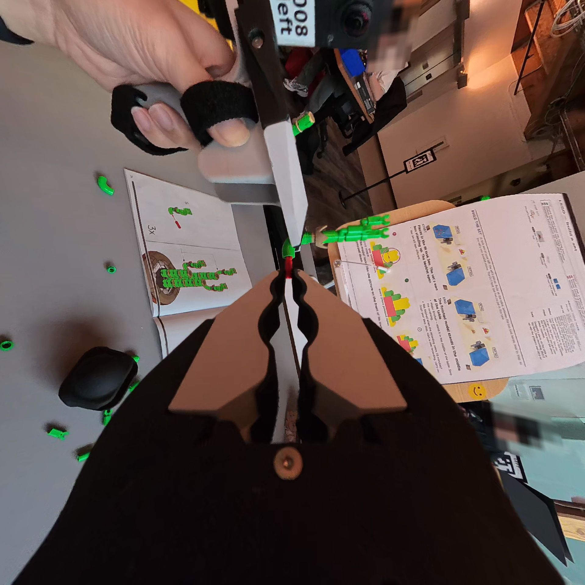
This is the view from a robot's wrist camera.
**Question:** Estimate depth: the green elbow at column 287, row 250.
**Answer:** 15.1 cm

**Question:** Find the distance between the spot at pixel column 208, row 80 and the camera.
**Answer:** 13.0 cm

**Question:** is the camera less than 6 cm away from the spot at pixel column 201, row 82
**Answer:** Nope

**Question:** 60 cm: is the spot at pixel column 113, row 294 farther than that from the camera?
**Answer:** Nope

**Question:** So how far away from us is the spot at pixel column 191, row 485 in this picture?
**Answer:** 4.7 cm

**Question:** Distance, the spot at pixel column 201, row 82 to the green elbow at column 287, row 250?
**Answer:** 9.5 cm

